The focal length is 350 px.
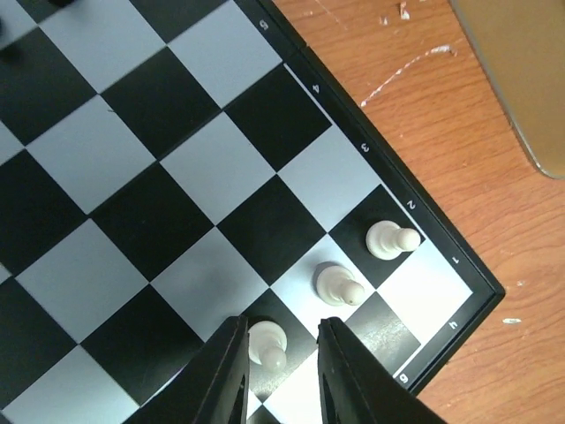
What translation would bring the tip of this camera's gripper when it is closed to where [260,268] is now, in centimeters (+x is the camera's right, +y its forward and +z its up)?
(-0.9, 3.8, 1.4)

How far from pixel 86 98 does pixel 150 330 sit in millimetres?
88

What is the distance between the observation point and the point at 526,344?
173 millimetres

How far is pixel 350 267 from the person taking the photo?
0.460ft

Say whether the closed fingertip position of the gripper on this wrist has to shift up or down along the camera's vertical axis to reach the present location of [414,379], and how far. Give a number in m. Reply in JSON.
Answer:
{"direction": "down", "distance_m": 0.035}

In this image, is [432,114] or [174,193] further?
[432,114]

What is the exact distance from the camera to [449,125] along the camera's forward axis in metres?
0.170

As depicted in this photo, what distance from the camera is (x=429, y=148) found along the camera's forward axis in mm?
168

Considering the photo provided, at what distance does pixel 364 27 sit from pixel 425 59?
0.035 meters

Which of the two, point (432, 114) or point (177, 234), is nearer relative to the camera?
point (177, 234)

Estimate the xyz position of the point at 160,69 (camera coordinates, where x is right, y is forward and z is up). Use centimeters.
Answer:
(-4.5, 13.0, 5.4)

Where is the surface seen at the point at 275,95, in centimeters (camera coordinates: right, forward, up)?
(-0.2, 13.8, 4.7)

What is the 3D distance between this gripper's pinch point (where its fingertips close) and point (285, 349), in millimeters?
40

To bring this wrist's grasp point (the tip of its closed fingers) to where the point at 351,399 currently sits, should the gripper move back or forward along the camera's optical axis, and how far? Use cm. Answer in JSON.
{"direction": "back", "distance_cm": 3.8}

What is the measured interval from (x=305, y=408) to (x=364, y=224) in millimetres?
76

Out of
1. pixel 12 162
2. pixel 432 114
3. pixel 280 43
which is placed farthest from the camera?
pixel 432 114

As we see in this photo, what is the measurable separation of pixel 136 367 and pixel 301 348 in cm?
6.1

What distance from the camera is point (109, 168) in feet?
0.410

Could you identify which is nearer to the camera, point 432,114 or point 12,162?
point 12,162

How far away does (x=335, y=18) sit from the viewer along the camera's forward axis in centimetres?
16.1

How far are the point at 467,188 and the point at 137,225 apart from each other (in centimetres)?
15.3

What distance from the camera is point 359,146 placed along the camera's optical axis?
0.144 meters

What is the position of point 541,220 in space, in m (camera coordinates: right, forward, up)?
(0.137, 0.178, -0.004)

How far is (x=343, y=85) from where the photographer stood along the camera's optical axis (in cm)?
16.1

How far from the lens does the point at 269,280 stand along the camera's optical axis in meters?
0.134

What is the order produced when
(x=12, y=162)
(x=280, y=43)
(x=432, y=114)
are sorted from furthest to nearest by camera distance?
1. (x=432, y=114)
2. (x=280, y=43)
3. (x=12, y=162)

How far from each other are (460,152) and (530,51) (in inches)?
1.99
